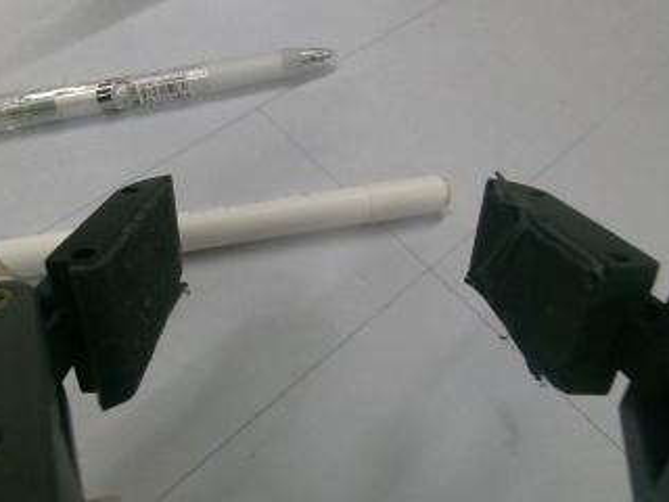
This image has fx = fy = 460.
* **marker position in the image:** (272, 216)
